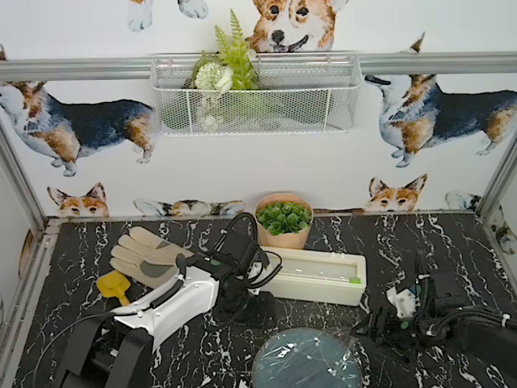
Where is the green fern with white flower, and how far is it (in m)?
(229, 66), 0.835 m
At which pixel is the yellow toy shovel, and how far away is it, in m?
(113, 284), 1.088 m
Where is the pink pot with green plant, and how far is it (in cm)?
(283, 220), 103.4 cm
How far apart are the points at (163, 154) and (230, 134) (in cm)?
26.8
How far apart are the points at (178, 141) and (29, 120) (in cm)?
33.0
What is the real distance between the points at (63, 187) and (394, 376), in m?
0.913
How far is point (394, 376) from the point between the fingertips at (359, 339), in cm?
10.8
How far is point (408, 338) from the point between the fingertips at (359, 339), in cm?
13.4
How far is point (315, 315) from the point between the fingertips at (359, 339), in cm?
13.8
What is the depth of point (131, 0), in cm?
86.3
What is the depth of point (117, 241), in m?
1.180
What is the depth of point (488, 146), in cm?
113.4
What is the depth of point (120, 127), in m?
1.069
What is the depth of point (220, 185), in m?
1.220
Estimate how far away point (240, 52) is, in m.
0.825
